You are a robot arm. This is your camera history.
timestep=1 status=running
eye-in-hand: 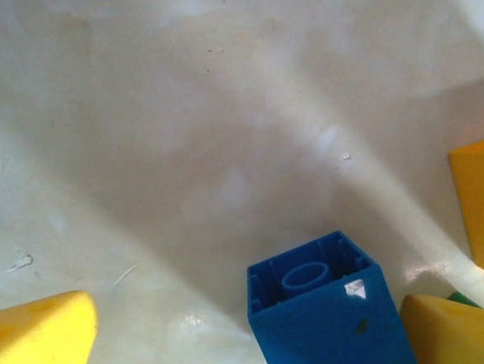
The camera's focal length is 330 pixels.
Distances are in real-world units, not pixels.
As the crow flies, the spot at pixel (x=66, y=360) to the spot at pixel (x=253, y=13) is 4.1 in.
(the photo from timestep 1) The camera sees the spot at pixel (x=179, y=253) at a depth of 4.0 in.
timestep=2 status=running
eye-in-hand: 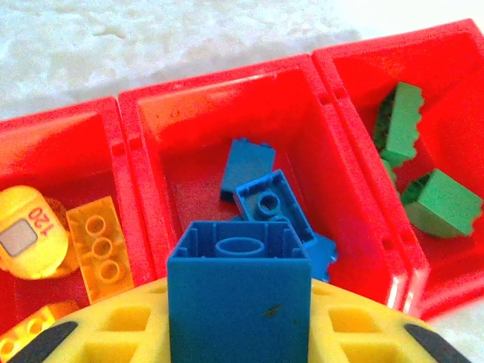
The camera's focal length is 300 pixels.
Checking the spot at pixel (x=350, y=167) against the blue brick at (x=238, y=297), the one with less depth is the blue brick at (x=238, y=297).
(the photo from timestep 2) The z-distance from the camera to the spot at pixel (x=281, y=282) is 2.5 in.
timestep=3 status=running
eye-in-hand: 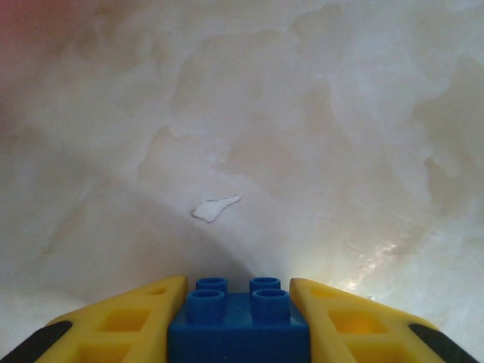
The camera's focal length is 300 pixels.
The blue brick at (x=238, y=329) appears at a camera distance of 2.7 in.
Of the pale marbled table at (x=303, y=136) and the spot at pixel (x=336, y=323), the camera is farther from the pale marbled table at (x=303, y=136).
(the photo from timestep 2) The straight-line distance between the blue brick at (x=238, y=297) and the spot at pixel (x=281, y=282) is 0.4 in.
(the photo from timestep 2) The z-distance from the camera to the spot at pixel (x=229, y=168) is 8.1 in.
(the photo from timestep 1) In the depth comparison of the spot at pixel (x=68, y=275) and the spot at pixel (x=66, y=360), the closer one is the spot at pixel (x=66, y=360).
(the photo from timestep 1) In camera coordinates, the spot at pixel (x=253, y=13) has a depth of 3.7 in.
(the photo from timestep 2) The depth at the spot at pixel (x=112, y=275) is 7.6 in.
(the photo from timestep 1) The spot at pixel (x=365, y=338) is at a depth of 2.9 in.
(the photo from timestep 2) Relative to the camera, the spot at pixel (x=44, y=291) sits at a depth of 8.1 in.
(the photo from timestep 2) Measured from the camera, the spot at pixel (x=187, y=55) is 10.7 in away.
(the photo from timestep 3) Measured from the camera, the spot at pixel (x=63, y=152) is 3.8 in away.
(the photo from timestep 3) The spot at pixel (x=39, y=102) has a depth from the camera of 3.8 in.
